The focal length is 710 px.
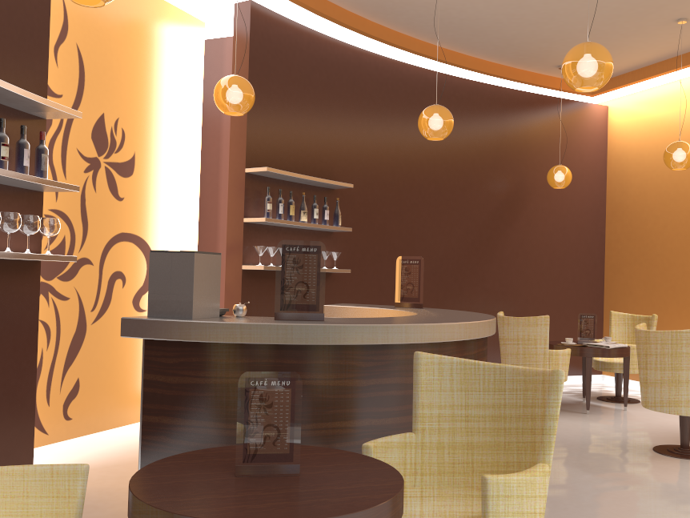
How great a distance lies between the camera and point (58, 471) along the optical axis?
2.38 m

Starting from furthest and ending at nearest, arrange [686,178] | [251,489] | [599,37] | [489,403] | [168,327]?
[686,178]
[599,37]
[168,327]
[489,403]
[251,489]

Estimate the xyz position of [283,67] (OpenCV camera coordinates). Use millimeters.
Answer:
(-582, -1825, 6806)

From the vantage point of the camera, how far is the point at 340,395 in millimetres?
3513

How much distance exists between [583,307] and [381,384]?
6.63 m

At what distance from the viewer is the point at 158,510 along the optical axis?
1.97m

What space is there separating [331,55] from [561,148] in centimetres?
369

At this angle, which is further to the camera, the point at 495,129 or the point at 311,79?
the point at 495,129

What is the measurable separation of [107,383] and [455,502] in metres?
4.01

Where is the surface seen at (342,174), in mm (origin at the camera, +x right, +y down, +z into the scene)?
(-28, -890, 7463)

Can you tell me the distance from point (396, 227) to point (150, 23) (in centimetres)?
333

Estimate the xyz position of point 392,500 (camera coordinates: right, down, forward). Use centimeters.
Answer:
(14, 72, 210)

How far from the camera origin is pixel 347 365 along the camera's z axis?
11.6 feet

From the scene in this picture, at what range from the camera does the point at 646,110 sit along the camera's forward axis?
9.08 metres

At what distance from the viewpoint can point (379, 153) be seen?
7853mm

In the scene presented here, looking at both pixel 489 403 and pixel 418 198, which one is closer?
pixel 489 403

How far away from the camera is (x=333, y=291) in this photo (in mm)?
7375

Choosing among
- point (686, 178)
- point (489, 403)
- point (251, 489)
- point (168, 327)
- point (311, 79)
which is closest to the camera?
point (251, 489)

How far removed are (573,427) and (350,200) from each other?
3180 millimetres

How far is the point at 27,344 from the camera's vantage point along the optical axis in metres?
4.29

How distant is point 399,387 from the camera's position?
3657mm

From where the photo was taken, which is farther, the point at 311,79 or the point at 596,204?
the point at 596,204

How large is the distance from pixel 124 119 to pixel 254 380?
4.38m
